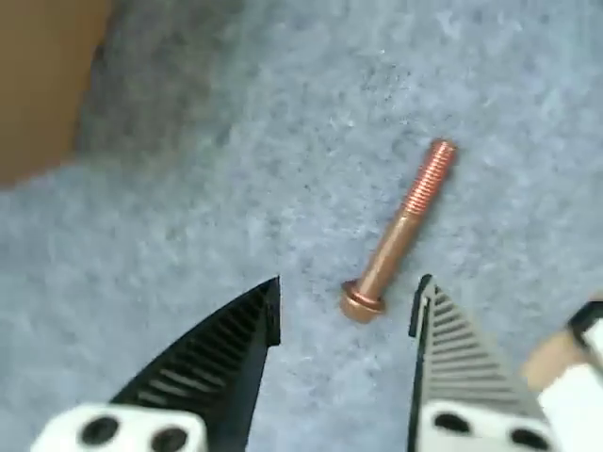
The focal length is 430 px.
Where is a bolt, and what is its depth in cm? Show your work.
Pixel: (408, 217)
Opposite edges: (352, 319), (440, 139)
Size in the image = sqrt((440 - 352)**2 + (319 - 139)**2) = 200 px
Physical size ~ 7.9 cm
Depth = focal length * physical size / size in the image = 430 * 7.9 / 200 = 17.0 cm
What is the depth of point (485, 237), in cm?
16.5
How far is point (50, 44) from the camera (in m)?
0.12
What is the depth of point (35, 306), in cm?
18.4
